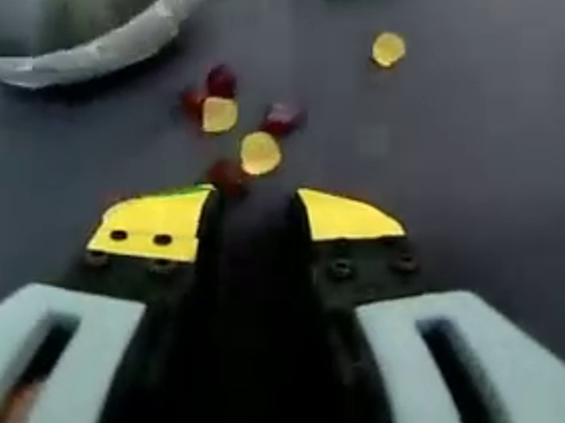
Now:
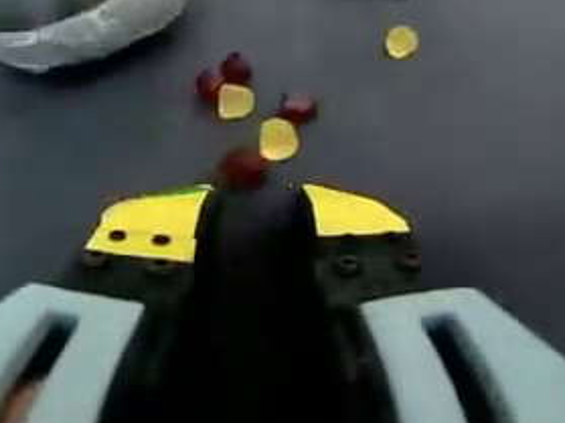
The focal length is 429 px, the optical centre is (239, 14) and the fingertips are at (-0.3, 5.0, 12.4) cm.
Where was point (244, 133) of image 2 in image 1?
[228, 146]
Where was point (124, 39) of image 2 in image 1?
[118, 64]
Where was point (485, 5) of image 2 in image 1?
[477, 7]
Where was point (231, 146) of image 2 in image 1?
[216, 159]
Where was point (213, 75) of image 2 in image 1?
[198, 89]
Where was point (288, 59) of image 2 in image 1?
[274, 68]
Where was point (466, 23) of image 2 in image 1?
[458, 26]
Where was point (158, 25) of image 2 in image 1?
[152, 51]
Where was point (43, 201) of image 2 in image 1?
[40, 211]
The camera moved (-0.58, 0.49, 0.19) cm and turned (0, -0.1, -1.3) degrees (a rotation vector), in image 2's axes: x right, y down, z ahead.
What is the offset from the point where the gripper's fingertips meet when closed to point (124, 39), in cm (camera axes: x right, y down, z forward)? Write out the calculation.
In image 1: (118, 64)
Lens distortion: too large to triangulate
Estimated depth ≈ 19.7 cm
Right of the camera = (x − centre x) × depth / focal length = (124 − 239) × 19.7 / 429 = -5.3 cm
Down from the camera = (y − centre y) × depth / focal length = (39 − 14) × 19.7 / 429 = 1.1 cm
From the fingertips = (right, down, depth) − fingertips = (-5.3, 1.1, 19.7) − (-0.3, 5.0, 12.4) = (-5.0, -3.9, 7.3) cm
Between the fingers? no
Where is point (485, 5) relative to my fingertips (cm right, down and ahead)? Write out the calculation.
In image 1: (477, 7)
Lens distortion: too large to triangulate
Estimated depth ≈ 23.5 cm
Right of the camera ≈ 15.2 cm
Down from the camera ≈ -0.6 cm
From the fingertips = (right, down, depth) − fingertips = (15.2, -0.6, 23.5) − (-0.3, 5.0, 12.4) = (15.5, -5.6, 11.1) cm
Between the fingers? no
